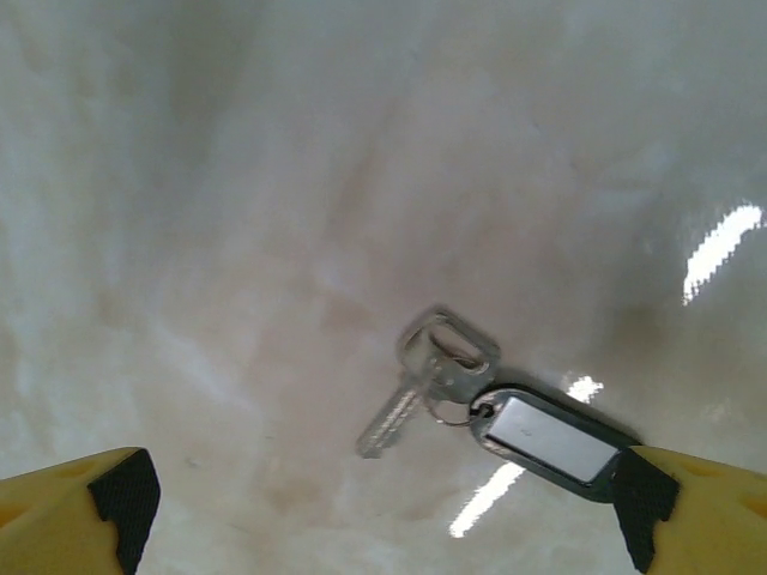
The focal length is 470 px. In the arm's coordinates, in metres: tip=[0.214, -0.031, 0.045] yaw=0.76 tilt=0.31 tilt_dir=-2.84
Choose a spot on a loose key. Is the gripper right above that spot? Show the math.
Loose key: at (422, 382)
Going straight down, the gripper lands at: (424, 382)
Gap right in the picture ≈ -0.001 m
Gap up in the picture ≈ 0.001 m
Picture right, in the arm's axes = (cos(yaw), sin(yaw)) = (cos(0.76), sin(0.76)) = (0.725, 0.689)
Picture up, in the arm's axes = (-sin(yaw), cos(yaw)) = (-0.689, 0.725)
Move = gap right × picture right + gap up × picture up = -0.001 × (0.725, 0.689) + 0.001 × (-0.689, 0.725) = (-0.001, 0.000) m
Target = tip + move = (0.214, -0.031) + (-0.001, 0.000) = (0.213, -0.031) m
Distance to move = √((-0.001)² + 0.000²) = 0.001 m
Lined up (within 0.02 m)? 0.001 < 0.02, so yes
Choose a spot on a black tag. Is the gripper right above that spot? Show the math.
Black tag: at (549, 436)
Going straight down, the gripper lands at: (424, 382)
Gap right in the picture ≈ 0.034 m
Gap up in the picture ≈ -0.011 m
Picture right, in the arm's axes = (cos(yaw), sin(yaw)) = (cos(0.76), sin(0.76)) = (0.725, 0.689)
Picture up, in the arm's axes = (-sin(yaw), cos(yaw)) = (-0.689, 0.725)
Move = gap right × picture right + gap up × picture up = 0.034 × (0.725, 0.689) + (-0.011) × (-0.689, 0.725) = (0.032, 0.015) m
Target = tip + move = (0.214, -0.031) + (0.032, 0.015) = (0.246, -0.016) m
Distance to move = √(0.032² + 0.015²) = 0.035 m
Lined up (within 0.02 m)? 0.035 ≥ 0.02, so no
